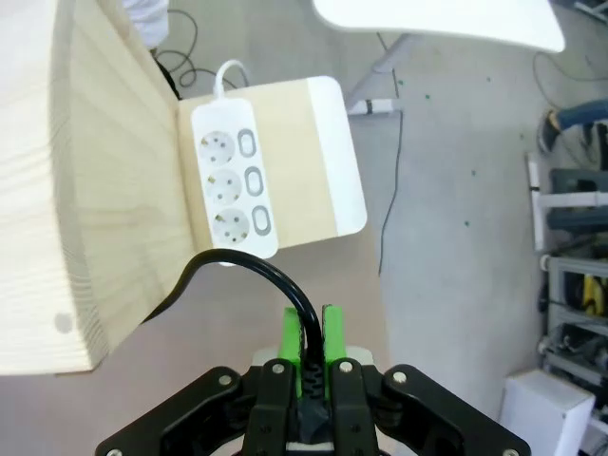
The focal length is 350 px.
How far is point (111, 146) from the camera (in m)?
0.164
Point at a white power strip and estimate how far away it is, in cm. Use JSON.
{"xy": [226, 144], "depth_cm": 35.2}
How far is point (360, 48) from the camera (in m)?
1.375
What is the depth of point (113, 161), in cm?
16.5
